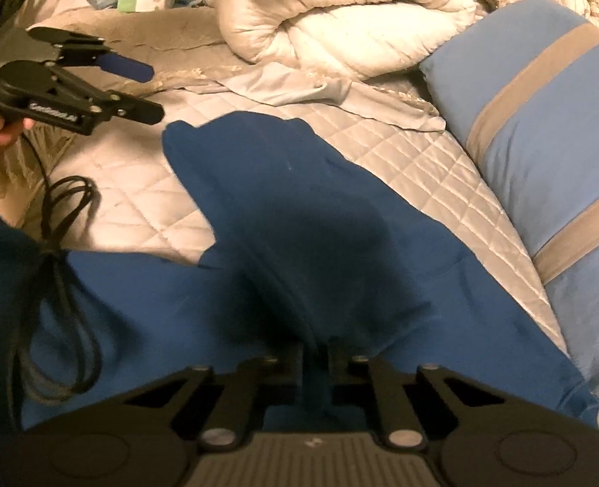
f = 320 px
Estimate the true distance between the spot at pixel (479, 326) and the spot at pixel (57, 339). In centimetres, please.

It's about 28.0cm.

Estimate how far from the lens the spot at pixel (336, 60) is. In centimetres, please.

Looks like 43.9cm.

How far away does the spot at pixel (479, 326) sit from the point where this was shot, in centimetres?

The depth is 21.6cm.

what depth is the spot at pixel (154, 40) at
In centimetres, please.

45.9cm from the camera.

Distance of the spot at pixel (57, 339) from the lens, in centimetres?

Around 12.1cm.

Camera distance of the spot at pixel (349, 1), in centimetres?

The depth is 38.9cm.

